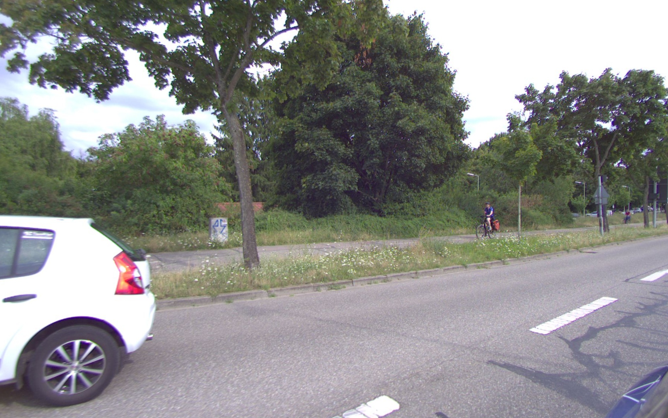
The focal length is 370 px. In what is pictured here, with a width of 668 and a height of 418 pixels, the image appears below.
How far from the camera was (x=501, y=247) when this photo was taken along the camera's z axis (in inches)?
492

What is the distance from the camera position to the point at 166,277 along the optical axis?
7.76 metres

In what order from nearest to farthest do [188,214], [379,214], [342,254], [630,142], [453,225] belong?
[342,254]
[188,214]
[379,214]
[453,225]
[630,142]

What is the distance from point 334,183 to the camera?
660 inches

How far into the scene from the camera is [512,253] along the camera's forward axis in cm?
1230

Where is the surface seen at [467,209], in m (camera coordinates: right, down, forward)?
(8.68, 0.04, 24.25)

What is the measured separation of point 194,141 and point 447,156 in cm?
1357

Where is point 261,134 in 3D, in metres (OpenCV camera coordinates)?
(-7.80, -7.65, 39.88)

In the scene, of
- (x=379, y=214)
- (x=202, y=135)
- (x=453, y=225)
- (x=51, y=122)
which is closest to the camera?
(x=202, y=135)

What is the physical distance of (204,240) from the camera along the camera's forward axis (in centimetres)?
1311

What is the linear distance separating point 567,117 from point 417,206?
551 inches

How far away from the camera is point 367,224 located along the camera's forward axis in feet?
59.5

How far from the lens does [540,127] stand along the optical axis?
2221 cm

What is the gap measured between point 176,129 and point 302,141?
5.58m

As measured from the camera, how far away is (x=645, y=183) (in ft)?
124

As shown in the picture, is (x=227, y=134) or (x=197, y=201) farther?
(x=227, y=134)

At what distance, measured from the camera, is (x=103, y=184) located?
14.5 m

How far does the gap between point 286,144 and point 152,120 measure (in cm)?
762

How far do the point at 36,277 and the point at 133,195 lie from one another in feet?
38.8

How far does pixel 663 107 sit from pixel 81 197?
97.3 feet

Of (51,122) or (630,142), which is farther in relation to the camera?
(51,122)

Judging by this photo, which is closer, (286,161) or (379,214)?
(379,214)

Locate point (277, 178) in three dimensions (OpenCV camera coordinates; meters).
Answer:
(-2.98, -1.58, 19.76)
